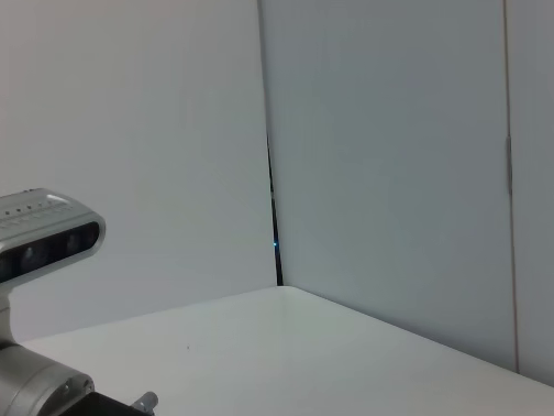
<question>Camera distance of the pale grey-white wall at (387, 112), in centimetres? Round it.</question>
<answer>about 69 centimeters</answer>
<question>From where the camera sits, does the spot at (317, 3) lie nearer than the spot at (206, 360)? (yes/no)</question>
<answer>no</answer>
<question>Can you tell if the spot at (525, 215) is more than 80 centimeters away from the camera? (yes/no)</question>
<answer>no</answer>
<question>What is the true 3D distance from the spot at (525, 215) to the pale grey-white wall at (387, 112), in centimetres? Round it.</question>
<answer>about 19 centimeters</answer>
<question>Depth check: is the spot at (106, 273) in front of the spot at (549, 68) from the camera's point of view? (yes/no)</question>
<answer>no</answer>
<question>nearer the camera? the spot at (303, 255) or the spot at (358, 47)</question>
<answer>the spot at (358, 47)</answer>
